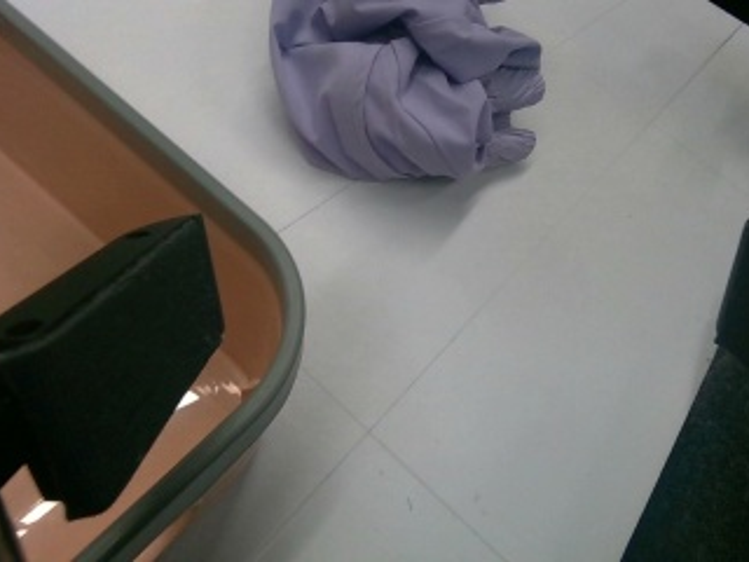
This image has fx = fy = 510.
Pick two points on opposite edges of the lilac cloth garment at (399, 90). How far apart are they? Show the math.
Real span ≈ 14.0 cm
Opposite edges: (279, 90), (544, 90)
Apparent span = 544 − 279 = 265 px
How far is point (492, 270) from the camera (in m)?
0.258
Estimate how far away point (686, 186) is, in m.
0.343
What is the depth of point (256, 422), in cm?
10.9
